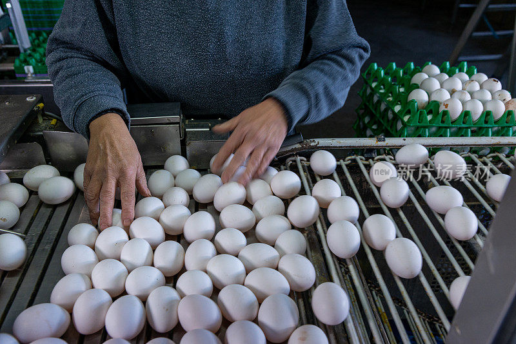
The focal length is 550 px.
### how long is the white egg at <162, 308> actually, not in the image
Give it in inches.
2.1

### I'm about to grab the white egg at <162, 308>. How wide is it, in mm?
36

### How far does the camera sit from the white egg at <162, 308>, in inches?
24.2

